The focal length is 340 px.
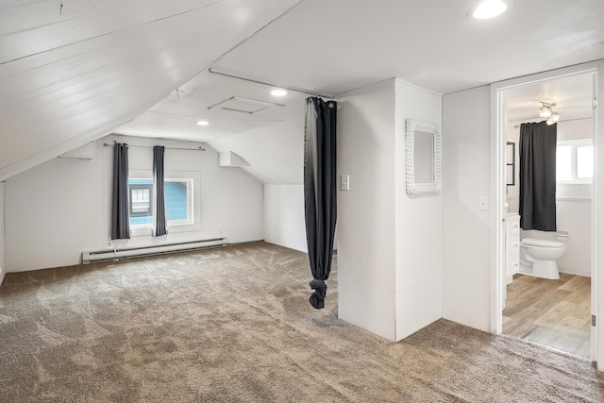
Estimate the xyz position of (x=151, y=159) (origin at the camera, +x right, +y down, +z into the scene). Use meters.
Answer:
(-2.64, -0.73, 6.04)

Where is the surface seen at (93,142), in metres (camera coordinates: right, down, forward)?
(-3.02, -0.85, 5.00)

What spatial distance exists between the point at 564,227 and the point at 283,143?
13.2ft

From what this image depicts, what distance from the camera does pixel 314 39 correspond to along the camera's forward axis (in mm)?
1939

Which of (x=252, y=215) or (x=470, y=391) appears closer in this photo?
(x=470, y=391)

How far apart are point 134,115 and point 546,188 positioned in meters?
5.22

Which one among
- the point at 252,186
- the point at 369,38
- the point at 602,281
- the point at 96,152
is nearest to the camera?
the point at 369,38

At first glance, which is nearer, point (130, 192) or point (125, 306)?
point (125, 306)

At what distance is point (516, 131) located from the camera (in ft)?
16.2

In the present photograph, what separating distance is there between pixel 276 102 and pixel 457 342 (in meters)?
2.68

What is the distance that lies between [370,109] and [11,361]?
10.7ft

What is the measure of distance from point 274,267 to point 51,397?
3.29 meters

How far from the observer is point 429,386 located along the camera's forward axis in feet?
6.98

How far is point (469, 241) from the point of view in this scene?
2.99m

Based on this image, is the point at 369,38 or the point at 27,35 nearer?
the point at 27,35

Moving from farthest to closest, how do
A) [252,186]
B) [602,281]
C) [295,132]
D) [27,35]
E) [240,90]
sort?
[252,186] > [295,132] > [240,90] > [602,281] > [27,35]

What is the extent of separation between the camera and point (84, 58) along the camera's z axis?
2.58ft

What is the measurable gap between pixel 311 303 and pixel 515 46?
2376mm

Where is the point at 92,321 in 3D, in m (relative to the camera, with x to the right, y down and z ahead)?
(-1.93, 1.10, 3.17)

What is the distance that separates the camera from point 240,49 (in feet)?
6.85

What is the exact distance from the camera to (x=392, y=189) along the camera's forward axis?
2699 mm

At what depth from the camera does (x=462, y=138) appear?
9.86ft

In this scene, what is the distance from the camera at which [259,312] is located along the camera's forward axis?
11.0 ft
